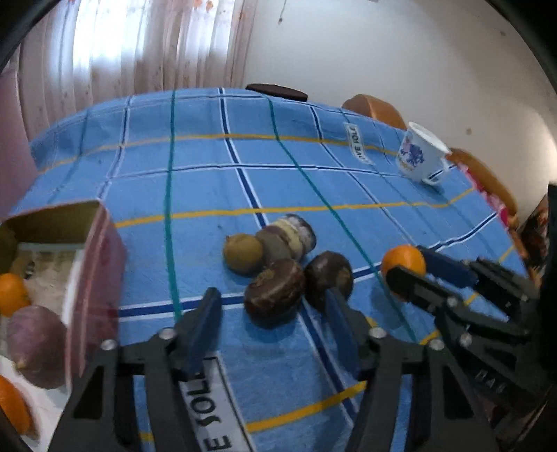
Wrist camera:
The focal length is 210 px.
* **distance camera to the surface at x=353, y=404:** 9.2 centimetres.
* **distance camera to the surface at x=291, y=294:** 10.7 centimetres.
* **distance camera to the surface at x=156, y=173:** 20.0 centimetres.
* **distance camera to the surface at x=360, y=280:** 15.8 centimetres.
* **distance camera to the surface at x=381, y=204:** 24.0 centimetres.
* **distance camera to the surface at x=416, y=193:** 29.6 centimetres.
